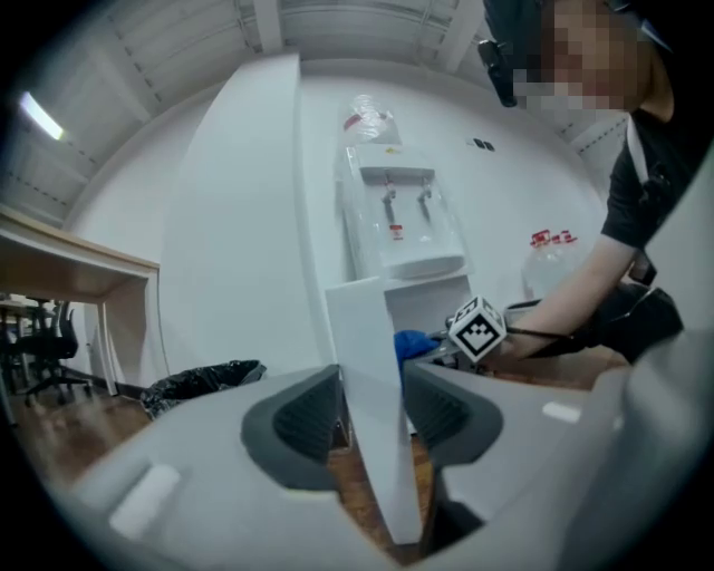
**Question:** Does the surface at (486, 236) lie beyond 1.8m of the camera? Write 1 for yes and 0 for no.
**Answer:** 0

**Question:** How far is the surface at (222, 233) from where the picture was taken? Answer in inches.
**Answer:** 15.6in

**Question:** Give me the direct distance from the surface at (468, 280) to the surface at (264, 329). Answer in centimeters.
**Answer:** 57.6cm

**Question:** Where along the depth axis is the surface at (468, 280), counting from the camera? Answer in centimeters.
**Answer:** 45.1cm

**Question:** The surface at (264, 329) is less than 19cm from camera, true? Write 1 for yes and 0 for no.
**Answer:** 0

